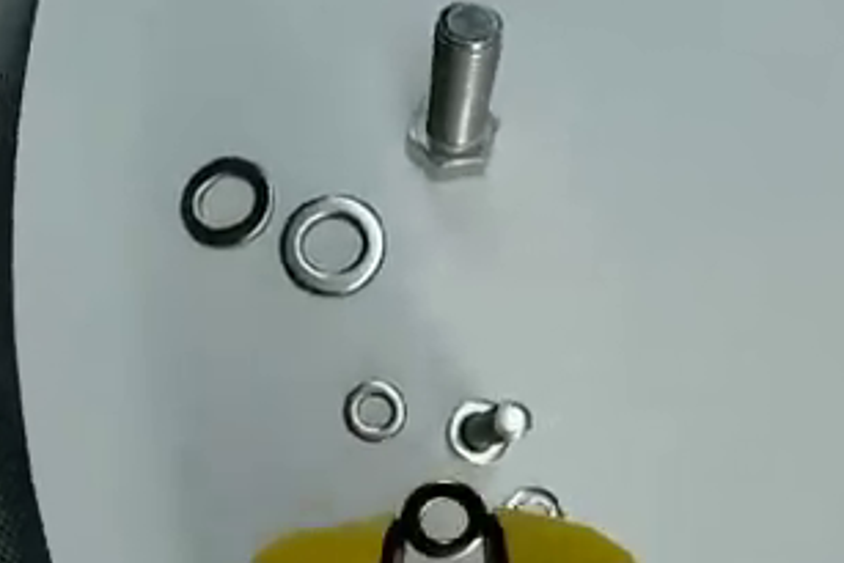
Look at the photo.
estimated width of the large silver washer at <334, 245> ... 3.7 cm.
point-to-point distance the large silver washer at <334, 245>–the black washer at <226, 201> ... 4.5 cm.
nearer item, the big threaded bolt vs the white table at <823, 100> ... The big threaded bolt.
